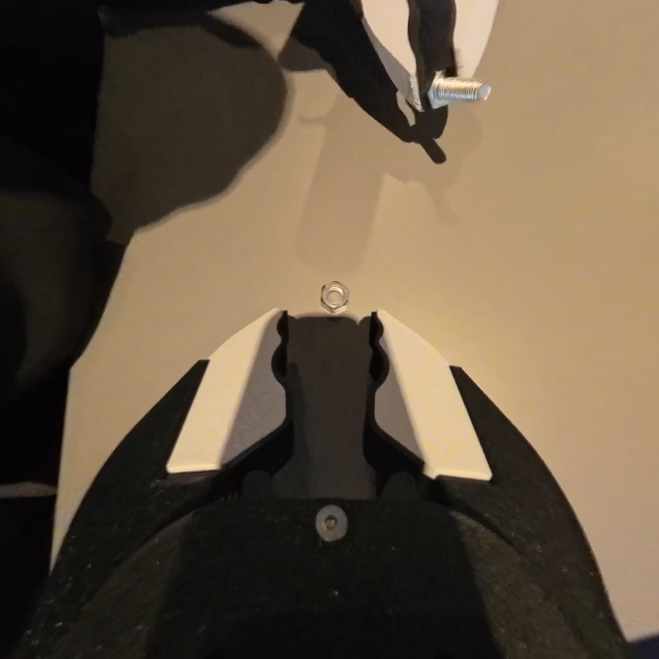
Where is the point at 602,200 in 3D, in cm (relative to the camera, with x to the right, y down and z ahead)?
(17.0, -8.0, 17.2)

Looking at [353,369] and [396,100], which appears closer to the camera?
[353,369]

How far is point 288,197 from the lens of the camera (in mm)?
194

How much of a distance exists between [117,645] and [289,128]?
25.3 centimetres

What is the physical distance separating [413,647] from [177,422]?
6.3 cm

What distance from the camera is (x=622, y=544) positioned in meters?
0.139

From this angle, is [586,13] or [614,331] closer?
[614,331]

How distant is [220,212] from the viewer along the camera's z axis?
0.197m

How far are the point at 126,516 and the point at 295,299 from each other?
0.458 ft

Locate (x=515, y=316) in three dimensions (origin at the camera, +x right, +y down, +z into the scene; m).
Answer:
(0.110, -0.007, 0.165)

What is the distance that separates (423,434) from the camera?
2.68 inches

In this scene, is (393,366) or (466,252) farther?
(466,252)

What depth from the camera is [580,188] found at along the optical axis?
0.573ft

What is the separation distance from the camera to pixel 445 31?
0.207 m

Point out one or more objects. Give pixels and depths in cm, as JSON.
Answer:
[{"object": "bolt", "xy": [456, 93], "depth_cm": 14.5}, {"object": "nut", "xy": [334, 296], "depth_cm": 17.6}]

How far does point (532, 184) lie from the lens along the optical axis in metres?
0.178

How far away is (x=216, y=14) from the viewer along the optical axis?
0.760 ft

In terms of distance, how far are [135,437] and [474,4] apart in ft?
0.730
